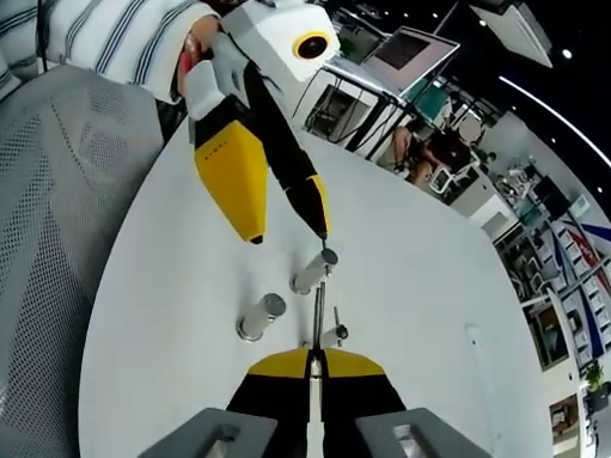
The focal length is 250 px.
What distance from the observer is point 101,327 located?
14.8cm

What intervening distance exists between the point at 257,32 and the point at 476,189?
3.73 metres

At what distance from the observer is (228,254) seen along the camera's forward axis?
263 mm

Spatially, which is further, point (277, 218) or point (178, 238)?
point (277, 218)

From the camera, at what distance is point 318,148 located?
52.9 cm

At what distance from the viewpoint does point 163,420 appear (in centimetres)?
12.9

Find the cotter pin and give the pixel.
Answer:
(319,310)

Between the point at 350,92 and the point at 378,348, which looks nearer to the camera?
the point at 378,348

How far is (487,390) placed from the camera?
1.037ft

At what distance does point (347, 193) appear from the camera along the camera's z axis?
1.540ft

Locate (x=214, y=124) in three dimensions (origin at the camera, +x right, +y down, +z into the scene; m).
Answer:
(-0.040, -0.047, 0.102)

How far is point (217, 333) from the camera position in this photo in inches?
7.98

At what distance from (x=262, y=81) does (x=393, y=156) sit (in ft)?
7.30

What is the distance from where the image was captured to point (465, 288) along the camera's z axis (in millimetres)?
492

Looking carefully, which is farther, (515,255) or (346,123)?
(515,255)

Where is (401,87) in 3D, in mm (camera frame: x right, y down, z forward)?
(250, -371, 558)

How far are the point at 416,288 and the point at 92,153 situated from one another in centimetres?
50.0

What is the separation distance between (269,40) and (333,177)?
358 mm
